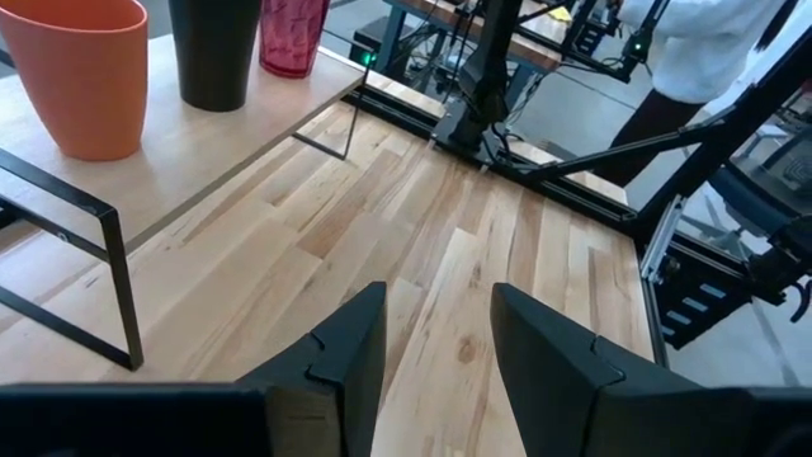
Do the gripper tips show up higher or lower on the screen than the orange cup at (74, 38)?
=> The gripper tips are lower in the photo.
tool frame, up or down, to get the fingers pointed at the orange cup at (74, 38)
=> It's up.
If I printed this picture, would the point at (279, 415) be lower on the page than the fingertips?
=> Yes.
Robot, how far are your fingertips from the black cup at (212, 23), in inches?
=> About 13.0 inches.
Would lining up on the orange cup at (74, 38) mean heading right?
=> No
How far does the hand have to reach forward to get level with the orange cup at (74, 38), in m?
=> I'd say 0.158 metres.
